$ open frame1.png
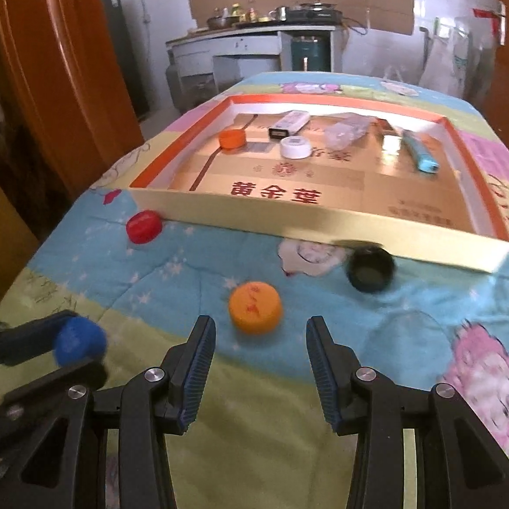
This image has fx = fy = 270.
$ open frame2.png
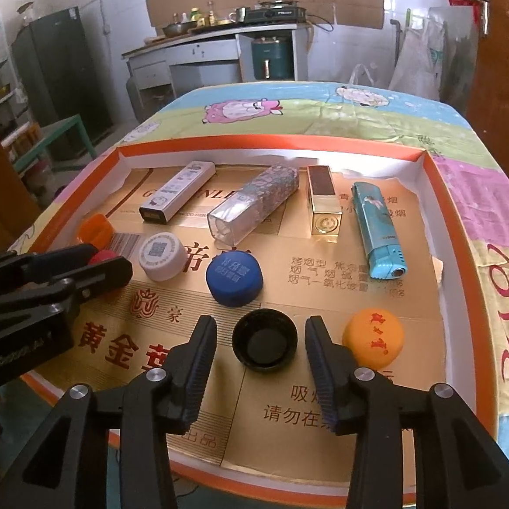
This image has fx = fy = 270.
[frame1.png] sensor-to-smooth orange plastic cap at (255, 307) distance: 0.14 metres
